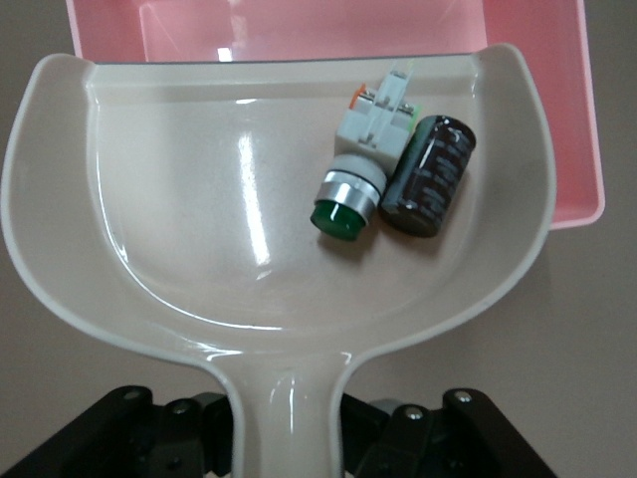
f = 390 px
What's the depth to the small black cylinder at (427,177)? Tell me briefly.
=> 16.5 centimeters or so.
Is pixel (223,405) less than 29 centimeters from the camera?
=> yep
Now determine: pixel (140,318) or pixel (492,338), which is farther from the camera? Tell me briefly.
=> Pixel (492,338), by depth.
Say the depth of pixel (132,390). Tell me briefly.
=> It's 10.8 centimeters away.
